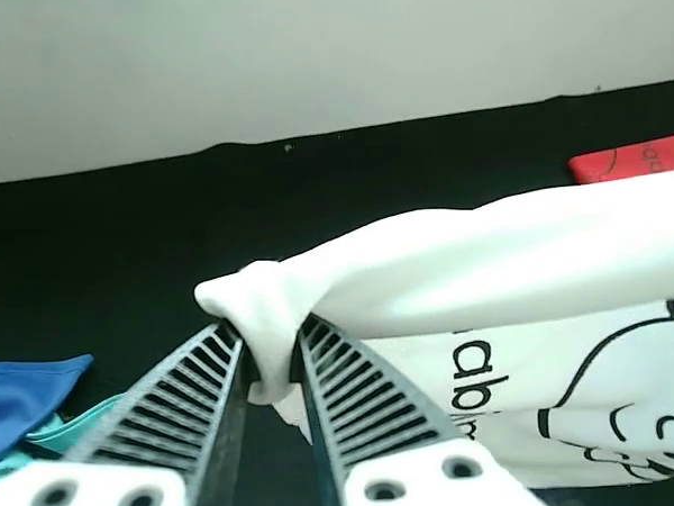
(1) Please give distance of point (327, 193) from point (565, 125). I need it in cm.
Solution: 32.6 centimetres.
(2) Under 100 centimetres from the camera, point (504, 83)? (yes/no)
Solution: Yes.
(3) I'd like to know the distance between point (638, 60) and point (90, 177). I need it in cm.
Solution: 71.5 centimetres.
(4) In this picture, how far from the camera is point (137, 211)? I need it in cm.
Solution: 63.0 centimetres.
(5) Quick check: how far is point (557, 143) from point (504, 83)? I need it in cm.
Solution: 10.3 centimetres.
(6) Work out how far point (638, 60) is from the camera's viewpoint. I need it in cm.
Solution: 62.0 centimetres.
(7) Is it more than 100 centimetres from the camera to point (557, 143)? (yes/no)
Solution: No.
